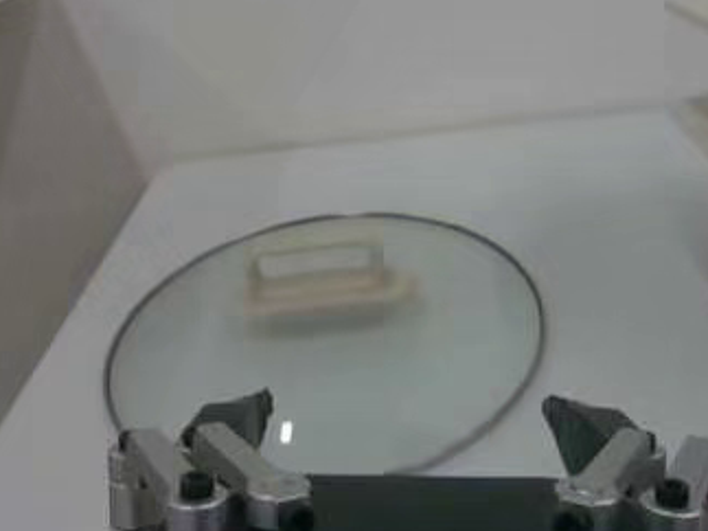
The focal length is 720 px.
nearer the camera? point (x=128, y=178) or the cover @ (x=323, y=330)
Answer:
cover @ (x=323, y=330)
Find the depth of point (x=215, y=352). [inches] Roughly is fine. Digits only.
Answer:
19
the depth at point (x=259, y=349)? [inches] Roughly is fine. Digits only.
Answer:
19
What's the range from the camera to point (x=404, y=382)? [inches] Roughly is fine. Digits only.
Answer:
17
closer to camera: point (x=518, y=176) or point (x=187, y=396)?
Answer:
point (x=187, y=396)
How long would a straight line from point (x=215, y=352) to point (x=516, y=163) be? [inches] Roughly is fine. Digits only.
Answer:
13
